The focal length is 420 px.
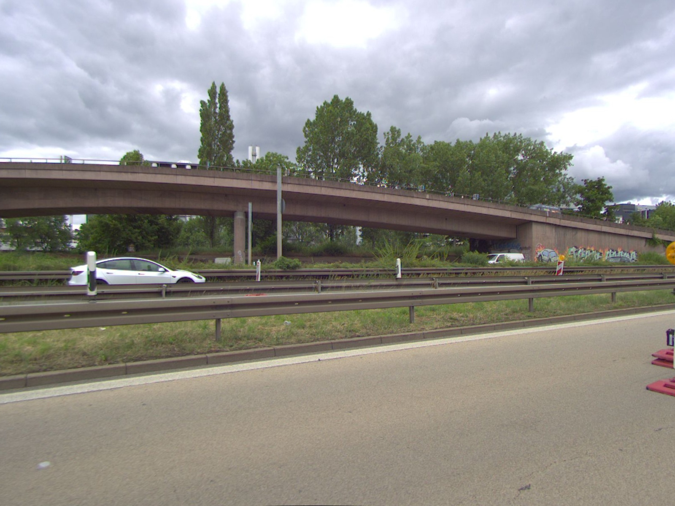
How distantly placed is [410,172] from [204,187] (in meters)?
30.5

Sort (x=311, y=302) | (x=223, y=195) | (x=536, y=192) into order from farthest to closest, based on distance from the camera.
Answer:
(x=536, y=192)
(x=223, y=195)
(x=311, y=302)

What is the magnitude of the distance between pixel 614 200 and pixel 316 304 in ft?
246

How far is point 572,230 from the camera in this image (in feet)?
161

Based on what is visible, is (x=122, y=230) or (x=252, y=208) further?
(x=122, y=230)

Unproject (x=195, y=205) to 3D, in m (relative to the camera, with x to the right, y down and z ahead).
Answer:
(-12.39, -3.98, 35.58)

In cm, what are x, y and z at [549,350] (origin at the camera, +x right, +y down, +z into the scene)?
(336, 149, 677)

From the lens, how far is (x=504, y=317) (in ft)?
30.1

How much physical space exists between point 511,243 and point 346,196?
21584 mm

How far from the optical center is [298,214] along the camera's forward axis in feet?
129

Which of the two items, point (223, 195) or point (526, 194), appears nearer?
point (223, 195)

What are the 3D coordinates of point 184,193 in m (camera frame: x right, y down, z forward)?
(-13.31, -4.97, 35.45)

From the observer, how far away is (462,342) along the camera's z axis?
7233 millimetres

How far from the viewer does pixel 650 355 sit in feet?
21.0

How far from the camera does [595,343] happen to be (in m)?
7.36

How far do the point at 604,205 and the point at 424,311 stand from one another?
228 feet

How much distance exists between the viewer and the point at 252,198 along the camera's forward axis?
120 feet

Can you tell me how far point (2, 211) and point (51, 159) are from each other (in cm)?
1017

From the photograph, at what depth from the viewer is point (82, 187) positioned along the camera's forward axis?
3449 centimetres

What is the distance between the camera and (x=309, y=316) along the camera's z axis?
8.39 metres

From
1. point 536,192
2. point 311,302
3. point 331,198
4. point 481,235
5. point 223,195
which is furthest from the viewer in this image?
point 536,192

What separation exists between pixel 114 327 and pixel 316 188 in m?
30.2

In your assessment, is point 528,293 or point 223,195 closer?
point 528,293
